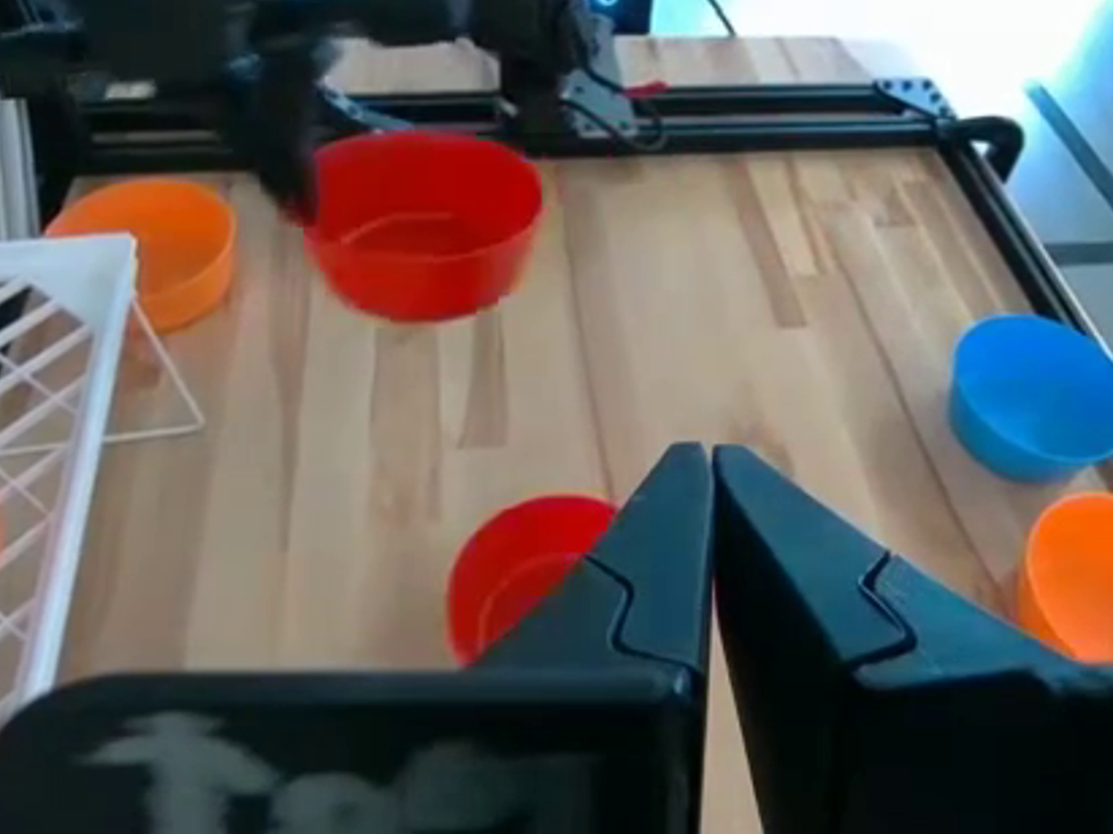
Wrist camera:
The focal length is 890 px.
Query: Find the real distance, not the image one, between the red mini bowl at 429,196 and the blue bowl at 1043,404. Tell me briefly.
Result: My estimate is 43.1 cm.
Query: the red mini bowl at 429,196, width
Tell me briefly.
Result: That'd be about 10.7 cm.
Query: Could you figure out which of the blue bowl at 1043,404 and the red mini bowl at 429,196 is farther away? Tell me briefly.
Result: The blue bowl is more distant.
